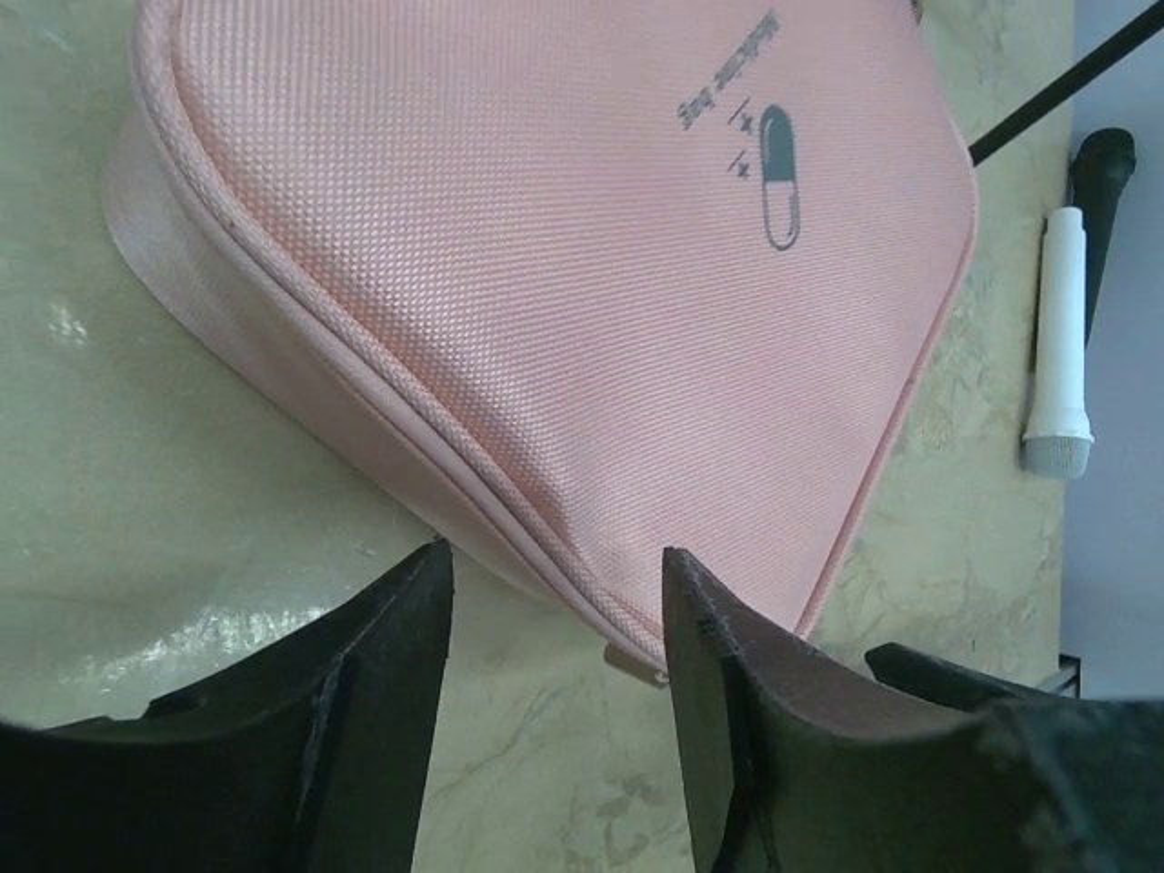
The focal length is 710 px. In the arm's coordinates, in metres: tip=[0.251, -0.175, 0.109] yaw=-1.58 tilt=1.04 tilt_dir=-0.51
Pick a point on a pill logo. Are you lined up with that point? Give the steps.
Pill logo: at (777, 144)
Going straight down, the gripper lands at: (520, 552)
Offset right in the image ≈ 0.082 m
Offset up in the image ≈ 0.112 m
Image right, in the arm's axes = (cos(yaw), sin(yaw)) = (cos(-1.58), sin(-1.58)) = (-0.009, -1.000)
Image up, in the arm's axes = (-sin(yaw), cos(yaw)) = (1.000, -0.009)
Move = offset right * image right + offset up * image up = 0.082 * (-0.009, -1.000) + 0.112 * (1.000, -0.009) = (0.111, -0.083) m
New position = tip + move = (0.251, -0.175) + (0.111, -0.083) = (0.362, -0.258) m
Length of the move = sqrt(0.111^2 + (-0.083)^2) = 0.139 m
Lined up (within 0.02 m)? 0.139 >= 0.02, so no
